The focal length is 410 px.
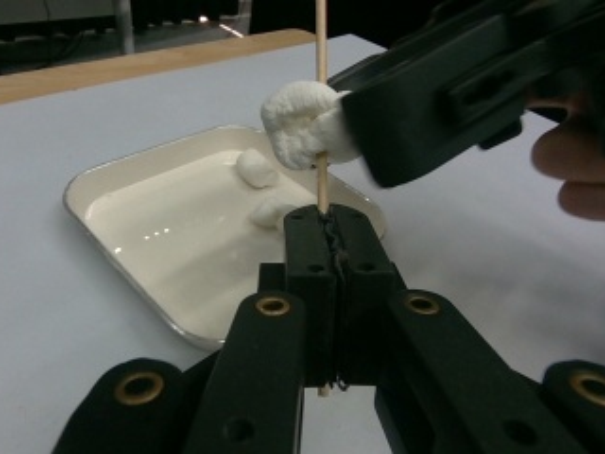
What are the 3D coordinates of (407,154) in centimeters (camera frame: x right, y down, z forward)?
(2.3, -1.6, 9.1)

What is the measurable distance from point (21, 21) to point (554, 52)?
179.9cm

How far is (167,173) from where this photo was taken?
279 mm

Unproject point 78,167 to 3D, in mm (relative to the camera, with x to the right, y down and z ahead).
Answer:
(-152, -40, 270)

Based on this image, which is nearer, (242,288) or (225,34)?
(242,288)

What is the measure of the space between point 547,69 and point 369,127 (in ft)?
0.141

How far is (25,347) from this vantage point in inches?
6.87

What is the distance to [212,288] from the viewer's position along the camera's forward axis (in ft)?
0.706

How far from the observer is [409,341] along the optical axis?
0.209 ft

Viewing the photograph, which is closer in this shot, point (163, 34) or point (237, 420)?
point (237, 420)

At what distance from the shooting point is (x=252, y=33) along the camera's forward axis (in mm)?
1288

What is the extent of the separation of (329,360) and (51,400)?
142mm

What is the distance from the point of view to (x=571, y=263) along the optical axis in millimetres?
288

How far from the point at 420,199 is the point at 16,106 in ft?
1.059

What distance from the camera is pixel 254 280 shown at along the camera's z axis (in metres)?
0.224

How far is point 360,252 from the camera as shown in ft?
0.271

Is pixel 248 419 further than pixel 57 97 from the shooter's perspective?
No

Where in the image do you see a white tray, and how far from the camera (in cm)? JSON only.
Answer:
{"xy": [86, 184], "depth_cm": 23.9}

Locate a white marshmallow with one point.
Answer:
(299, 123)

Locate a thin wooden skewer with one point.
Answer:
(322,53)
